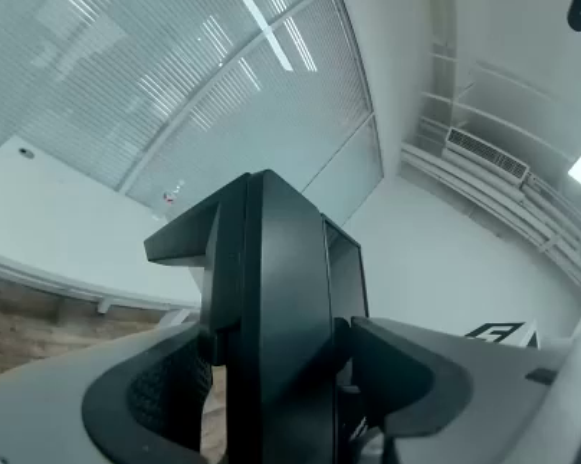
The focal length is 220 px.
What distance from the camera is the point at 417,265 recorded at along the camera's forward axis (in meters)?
2.361

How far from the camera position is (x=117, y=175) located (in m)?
0.830

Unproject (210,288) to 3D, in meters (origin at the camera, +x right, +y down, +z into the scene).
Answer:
(-0.038, 0.027, 0.098)

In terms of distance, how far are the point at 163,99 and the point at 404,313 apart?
279.0 cm

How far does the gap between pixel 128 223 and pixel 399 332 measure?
3.211 feet

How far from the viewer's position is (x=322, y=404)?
9.6 centimetres

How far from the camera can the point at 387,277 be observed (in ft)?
7.885

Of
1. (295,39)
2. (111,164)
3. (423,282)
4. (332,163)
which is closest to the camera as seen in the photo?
(111,164)

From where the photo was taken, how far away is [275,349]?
0.088 meters

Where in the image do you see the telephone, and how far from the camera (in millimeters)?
(279, 354), 88 millimeters

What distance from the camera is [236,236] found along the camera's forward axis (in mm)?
100

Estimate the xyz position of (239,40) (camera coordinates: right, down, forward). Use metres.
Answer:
(-0.230, -0.900, 0.788)

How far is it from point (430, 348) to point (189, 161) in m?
1.201

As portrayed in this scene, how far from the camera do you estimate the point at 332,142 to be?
5.488 ft

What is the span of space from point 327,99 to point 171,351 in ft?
5.383

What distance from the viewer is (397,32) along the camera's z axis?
1284 millimetres

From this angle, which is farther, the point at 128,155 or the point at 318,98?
the point at 318,98
